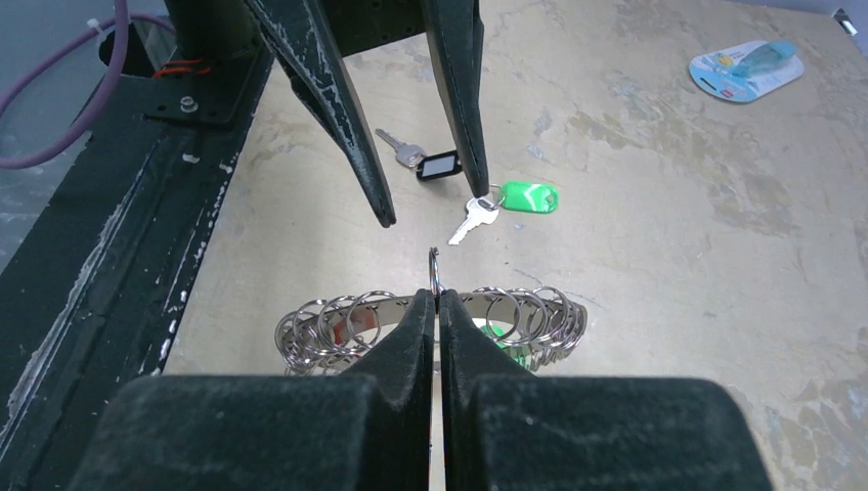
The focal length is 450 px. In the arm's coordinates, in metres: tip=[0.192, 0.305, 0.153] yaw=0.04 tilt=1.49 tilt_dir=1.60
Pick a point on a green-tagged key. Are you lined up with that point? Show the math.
Green-tagged key: pixel (525, 196)
Spot straight below the gripper: (413, 410)
Gap right in the picture ≈ 0.083 m
Gap up in the picture ≈ 0.163 m
Picture right, in the arm's axes = (cos(yaw), sin(yaw)) = (cos(0.04), sin(0.04)) = (0.999, 0.040)
Picture up, in the arm's axes = (-sin(yaw), cos(yaw)) = (-0.040, 0.999)
Move = gap right × picture right + gap up × picture up = 0.083 × (0.999, 0.040) + 0.163 × (-0.040, 0.999) = (0.076, 0.166) m
Target = tip + move = (0.192, 0.305) + (0.076, 0.166) = (0.268, 0.471) m
Length of the move = √(0.076² + 0.166²) = 0.183 m
Lined up (within 0.02 m)? 0.183 ≥ 0.02, so no
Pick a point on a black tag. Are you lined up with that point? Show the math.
Black tag: pixel (438, 166)
Spot straight below the gripper: (413, 410)
Gap right in the picture ≈ 0.012 m
Gap up in the picture ≈ 0.184 m
Picture right, in the arm's axes = (cos(yaw), sin(yaw)) = (cos(0.04), sin(0.04)) = (0.999, 0.040)
Picture up, in the arm's axes = (-sin(yaw), cos(yaw)) = (-0.040, 0.999)
Move = gap right × picture right + gap up × picture up = 0.012 × (0.999, 0.040) + 0.184 × (-0.040, 0.999) = (0.005, 0.184) m
Target = tip + move = (0.192, 0.305) + (0.005, 0.184) = (0.197, 0.489) m
Length of the move = √(0.005² + 0.184²) = 0.184 m
Lined up (within 0.02 m)? 0.184 ≥ 0.02, so no
